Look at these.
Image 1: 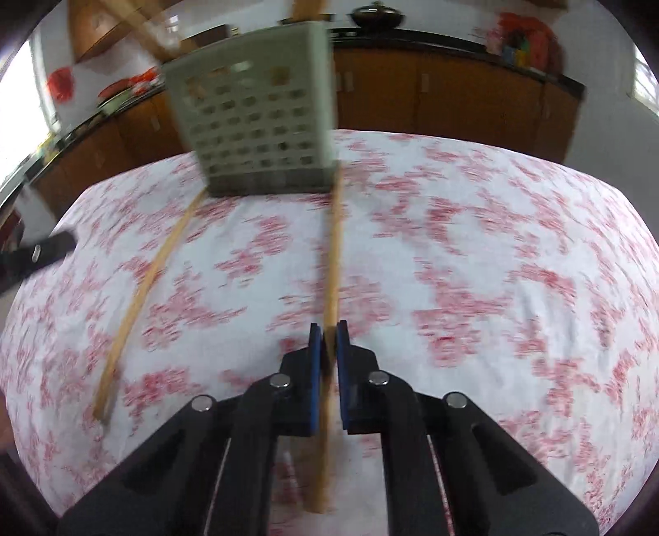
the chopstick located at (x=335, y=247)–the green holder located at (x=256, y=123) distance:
11.3 cm.
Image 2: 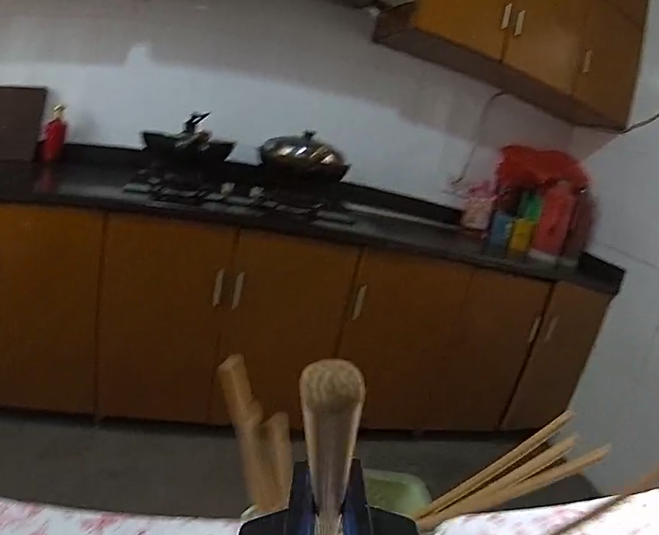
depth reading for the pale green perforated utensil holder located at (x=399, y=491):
34.0 cm.
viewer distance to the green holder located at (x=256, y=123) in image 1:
16.4 cm.
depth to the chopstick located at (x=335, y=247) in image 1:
16.5 cm.
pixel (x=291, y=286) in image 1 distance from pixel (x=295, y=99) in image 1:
12.8 cm.
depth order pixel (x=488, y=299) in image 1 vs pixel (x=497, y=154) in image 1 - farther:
Pixel (x=497, y=154) in image 1.
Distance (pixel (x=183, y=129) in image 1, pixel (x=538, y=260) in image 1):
31.0 cm.
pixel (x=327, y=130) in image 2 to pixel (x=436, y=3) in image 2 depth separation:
40.1 cm.
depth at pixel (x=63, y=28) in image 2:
150.8 cm.
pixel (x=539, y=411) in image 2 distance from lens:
190.2 cm.
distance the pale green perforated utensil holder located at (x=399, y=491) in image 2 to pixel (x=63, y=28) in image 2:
191.9 cm.
